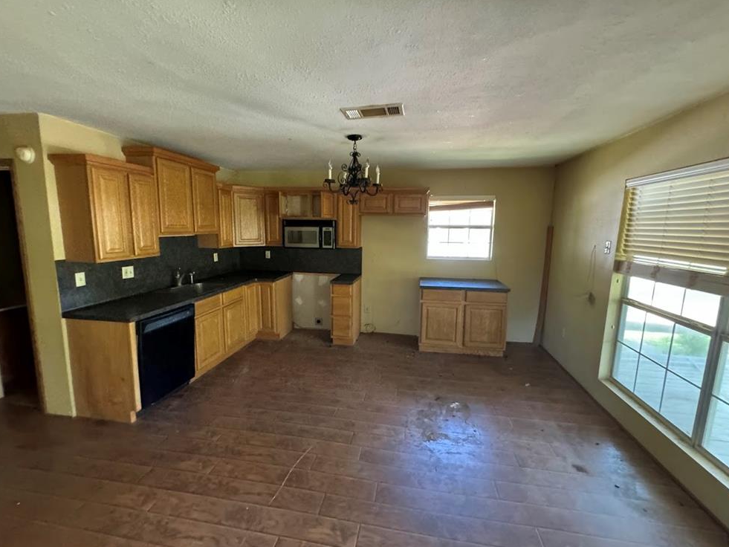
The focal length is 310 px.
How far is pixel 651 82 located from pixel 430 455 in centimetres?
274

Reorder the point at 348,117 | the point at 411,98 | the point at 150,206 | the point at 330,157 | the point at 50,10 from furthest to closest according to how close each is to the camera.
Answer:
the point at 330,157 > the point at 150,206 > the point at 348,117 > the point at 411,98 > the point at 50,10

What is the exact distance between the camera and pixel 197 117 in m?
2.40

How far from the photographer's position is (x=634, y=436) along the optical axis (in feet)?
8.07

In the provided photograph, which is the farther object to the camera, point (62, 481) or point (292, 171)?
point (292, 171)

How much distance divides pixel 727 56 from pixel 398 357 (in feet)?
11.8

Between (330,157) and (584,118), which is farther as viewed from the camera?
(330,157)

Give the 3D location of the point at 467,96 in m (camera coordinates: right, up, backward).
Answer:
(0.66, 1.12, -1.94)

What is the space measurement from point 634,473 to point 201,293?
404 centimetres

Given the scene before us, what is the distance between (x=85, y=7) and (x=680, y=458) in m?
3.96

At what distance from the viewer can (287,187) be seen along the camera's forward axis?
15.1ft

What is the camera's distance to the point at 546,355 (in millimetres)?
4089

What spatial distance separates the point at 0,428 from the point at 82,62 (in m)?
2.95

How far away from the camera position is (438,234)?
4.66 meters

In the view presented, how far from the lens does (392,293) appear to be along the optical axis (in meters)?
4.87

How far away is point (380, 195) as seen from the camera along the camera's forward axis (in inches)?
172

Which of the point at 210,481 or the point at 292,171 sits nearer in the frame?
the point at 210,481

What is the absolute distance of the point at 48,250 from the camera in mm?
2534

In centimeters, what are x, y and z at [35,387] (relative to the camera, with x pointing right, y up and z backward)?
(-338, -117, -327)

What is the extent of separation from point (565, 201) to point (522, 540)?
359cm

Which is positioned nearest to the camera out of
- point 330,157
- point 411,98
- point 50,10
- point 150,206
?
point 50,10

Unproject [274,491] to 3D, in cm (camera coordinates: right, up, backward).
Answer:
(-56, -138, -199)

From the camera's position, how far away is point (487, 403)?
117 inches
